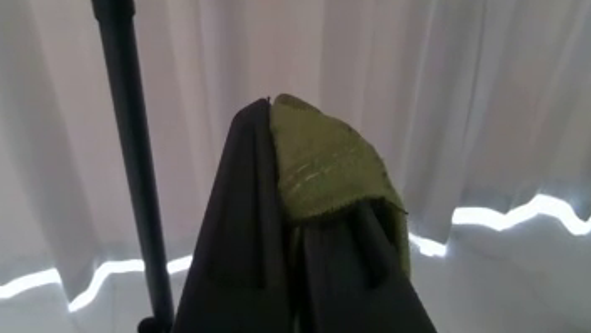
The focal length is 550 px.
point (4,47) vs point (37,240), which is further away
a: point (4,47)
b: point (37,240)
b: point (37,240)
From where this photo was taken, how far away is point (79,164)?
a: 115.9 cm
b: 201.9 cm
a: 115.9 cm
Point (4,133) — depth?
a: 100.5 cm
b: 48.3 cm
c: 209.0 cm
a: 100.5 cm
